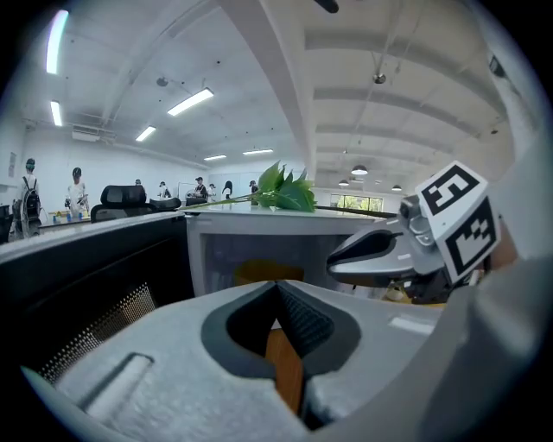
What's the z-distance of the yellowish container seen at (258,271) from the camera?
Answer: 0.35 m
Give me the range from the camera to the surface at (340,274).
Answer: 0.14 m
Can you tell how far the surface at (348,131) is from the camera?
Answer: 3.39 m
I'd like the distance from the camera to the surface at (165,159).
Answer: 3.98 m
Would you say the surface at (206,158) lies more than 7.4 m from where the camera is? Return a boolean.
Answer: False
